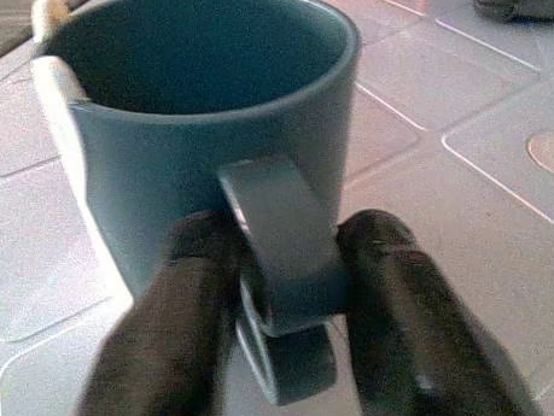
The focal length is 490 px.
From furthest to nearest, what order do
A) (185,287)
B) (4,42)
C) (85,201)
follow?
(4,42) > (85,201) > (185,287)

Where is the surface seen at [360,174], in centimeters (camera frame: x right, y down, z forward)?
(3.9, -1.6, 23.6)

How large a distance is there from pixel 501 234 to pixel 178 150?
16.0 cm

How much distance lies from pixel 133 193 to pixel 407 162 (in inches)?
6.68

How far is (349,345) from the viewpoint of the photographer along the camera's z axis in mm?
85

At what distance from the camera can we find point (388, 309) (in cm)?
6.8

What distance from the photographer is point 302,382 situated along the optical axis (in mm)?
102

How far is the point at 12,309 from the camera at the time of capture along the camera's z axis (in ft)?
0.571

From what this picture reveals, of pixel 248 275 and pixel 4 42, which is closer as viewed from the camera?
pixel 248 275

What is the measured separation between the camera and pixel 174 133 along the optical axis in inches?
3.47

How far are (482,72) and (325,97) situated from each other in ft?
0.827

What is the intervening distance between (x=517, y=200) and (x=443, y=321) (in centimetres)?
17.7

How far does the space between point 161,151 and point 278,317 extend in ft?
0.123

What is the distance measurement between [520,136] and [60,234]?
0.230 meters

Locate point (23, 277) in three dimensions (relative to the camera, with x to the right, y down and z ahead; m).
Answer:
(-0.099, 0.027, 0.186)

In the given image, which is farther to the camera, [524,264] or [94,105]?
[524,264]

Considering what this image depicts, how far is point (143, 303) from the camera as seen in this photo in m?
0.067

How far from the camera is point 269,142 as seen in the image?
9.4 centimetres

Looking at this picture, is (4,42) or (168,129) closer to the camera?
(168,129)

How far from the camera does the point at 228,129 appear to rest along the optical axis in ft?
0.290

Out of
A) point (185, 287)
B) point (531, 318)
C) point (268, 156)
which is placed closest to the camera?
point (185, 287)

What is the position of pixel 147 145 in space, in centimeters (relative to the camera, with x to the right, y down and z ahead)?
(-2.4, -1.2, 9.1)

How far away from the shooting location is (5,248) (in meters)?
0.199
